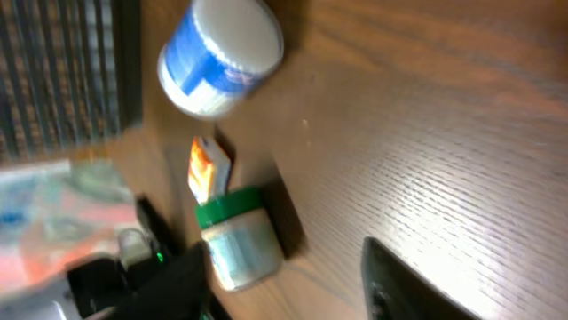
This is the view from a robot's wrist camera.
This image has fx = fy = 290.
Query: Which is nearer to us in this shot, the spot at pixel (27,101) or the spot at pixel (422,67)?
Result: spot at pixel (422,67)
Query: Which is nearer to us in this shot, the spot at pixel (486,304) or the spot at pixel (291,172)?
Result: spot at pixel (486,304)
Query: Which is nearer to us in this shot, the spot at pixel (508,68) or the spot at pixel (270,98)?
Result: spot at pixel (508,68)
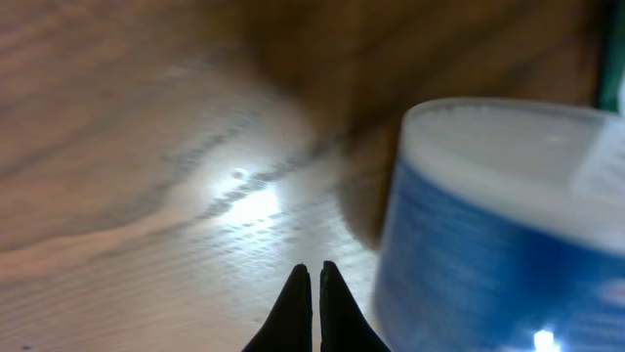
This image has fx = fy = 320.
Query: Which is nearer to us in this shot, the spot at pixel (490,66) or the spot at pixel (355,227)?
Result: spot at pixel (490,66)
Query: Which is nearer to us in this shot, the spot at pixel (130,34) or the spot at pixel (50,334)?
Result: spot at pixel (130,34)
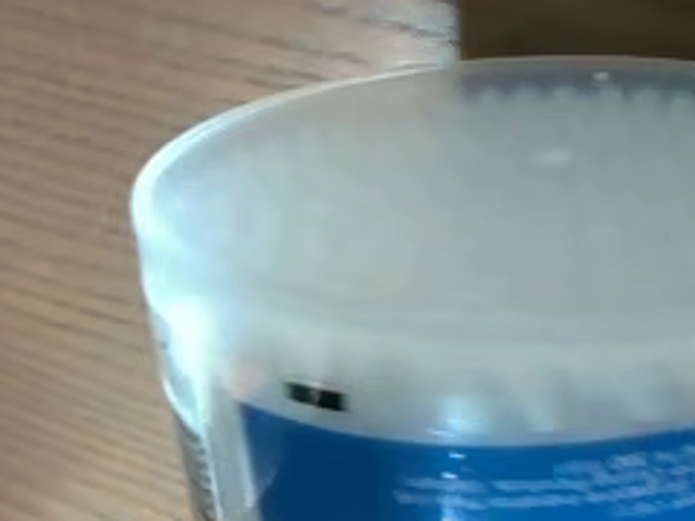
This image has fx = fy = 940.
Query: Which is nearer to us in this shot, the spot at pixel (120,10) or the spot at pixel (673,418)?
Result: spot at pixel (673,418)
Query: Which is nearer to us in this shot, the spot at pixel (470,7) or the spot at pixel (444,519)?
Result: spot at pixel (444,519)
